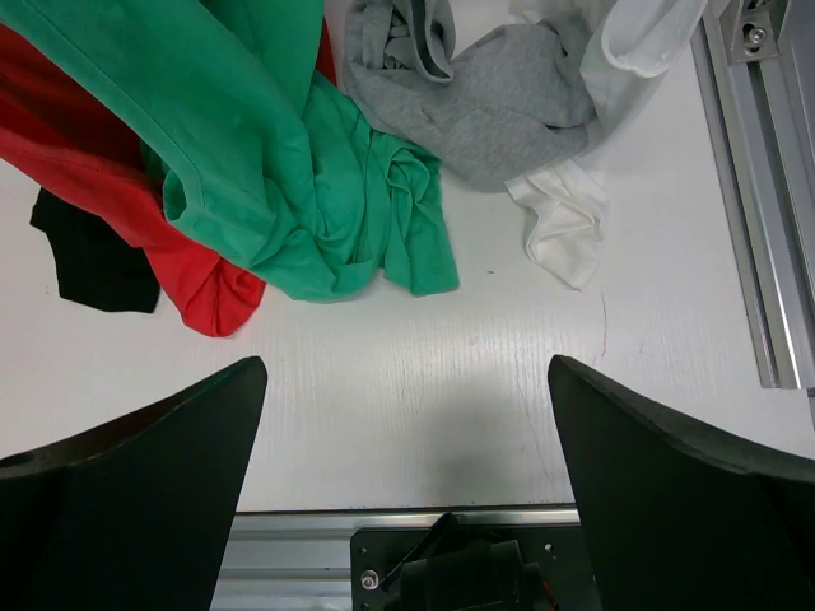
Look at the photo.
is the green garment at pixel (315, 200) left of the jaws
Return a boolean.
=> true
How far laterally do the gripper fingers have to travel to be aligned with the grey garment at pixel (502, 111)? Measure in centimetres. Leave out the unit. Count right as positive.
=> +7.2
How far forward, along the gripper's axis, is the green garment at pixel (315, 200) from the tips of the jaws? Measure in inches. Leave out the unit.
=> 9.4
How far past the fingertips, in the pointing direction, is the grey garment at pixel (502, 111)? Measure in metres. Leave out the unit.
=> 0.273
